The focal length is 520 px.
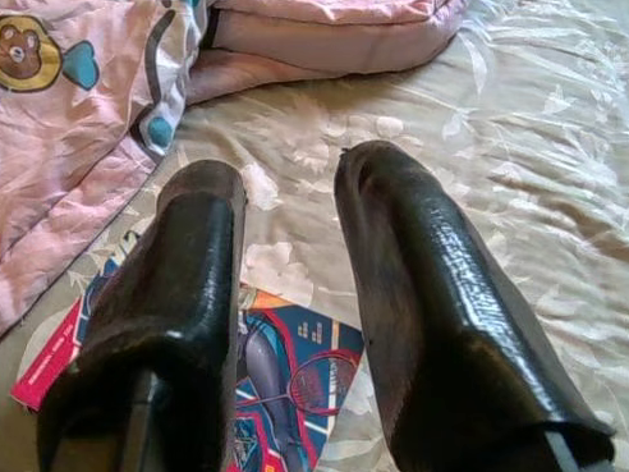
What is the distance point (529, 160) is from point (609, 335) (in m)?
0.18

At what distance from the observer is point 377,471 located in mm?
325

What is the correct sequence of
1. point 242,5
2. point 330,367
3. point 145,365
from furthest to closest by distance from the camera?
1. point 242,5
2. point 330,367
3. point 145,365

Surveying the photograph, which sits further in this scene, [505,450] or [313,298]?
[313,298]

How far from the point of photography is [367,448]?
33.1cm

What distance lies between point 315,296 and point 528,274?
0.578 ft

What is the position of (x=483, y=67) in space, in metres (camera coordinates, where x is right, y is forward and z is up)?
(0.183, 0.573, 0.183)

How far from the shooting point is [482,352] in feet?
0.25

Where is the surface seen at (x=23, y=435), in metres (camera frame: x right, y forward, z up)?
(-0.198, 0.335, -0.136)

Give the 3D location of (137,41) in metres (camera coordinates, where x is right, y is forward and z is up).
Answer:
(-0.158, 0.452, 0.172)

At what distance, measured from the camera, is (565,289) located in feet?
1.38

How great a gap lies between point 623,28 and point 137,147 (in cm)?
57.9

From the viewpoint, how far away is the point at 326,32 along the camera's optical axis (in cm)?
49.7

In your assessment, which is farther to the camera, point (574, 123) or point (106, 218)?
point (574, 123)

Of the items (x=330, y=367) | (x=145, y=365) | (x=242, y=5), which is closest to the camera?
(x=145, y=365)

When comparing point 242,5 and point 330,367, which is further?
point 242,5

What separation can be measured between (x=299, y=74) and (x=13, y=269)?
1.039ft

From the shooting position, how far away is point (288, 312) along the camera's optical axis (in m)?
0.37

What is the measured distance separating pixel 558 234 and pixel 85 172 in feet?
1.32

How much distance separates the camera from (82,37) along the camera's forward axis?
0.46 meters

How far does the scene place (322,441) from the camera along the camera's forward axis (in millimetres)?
324

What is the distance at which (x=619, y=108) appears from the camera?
21.81 inches

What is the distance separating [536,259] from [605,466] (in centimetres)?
39.3
